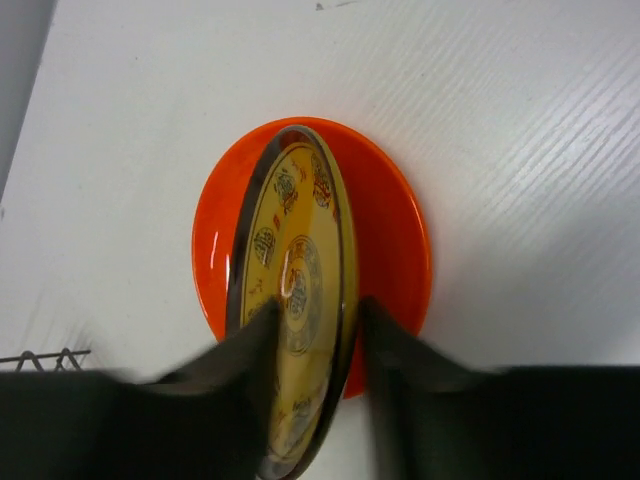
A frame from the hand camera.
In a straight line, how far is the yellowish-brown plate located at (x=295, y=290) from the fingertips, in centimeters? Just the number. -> 1.6
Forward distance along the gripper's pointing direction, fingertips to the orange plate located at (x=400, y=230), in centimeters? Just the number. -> 4.4
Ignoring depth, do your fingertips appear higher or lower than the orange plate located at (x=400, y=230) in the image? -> Lower.
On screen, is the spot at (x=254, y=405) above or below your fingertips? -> Below.
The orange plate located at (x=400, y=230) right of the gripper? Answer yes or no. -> Yes.
